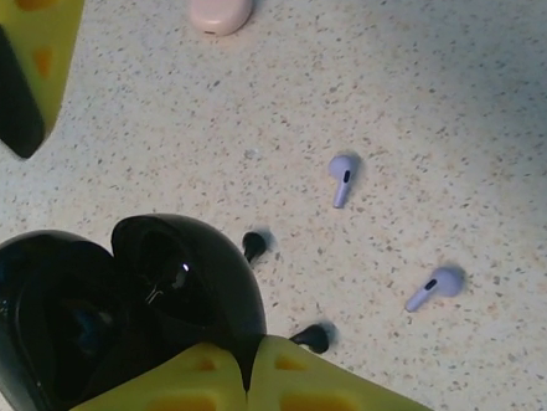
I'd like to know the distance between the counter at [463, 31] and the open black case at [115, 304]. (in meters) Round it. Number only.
0.31
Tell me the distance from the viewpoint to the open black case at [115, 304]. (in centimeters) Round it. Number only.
8
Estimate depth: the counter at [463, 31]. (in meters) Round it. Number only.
0.32
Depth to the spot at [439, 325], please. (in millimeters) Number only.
275
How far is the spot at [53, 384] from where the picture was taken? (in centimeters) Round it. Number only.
8
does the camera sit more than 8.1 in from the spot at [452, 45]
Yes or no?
yes
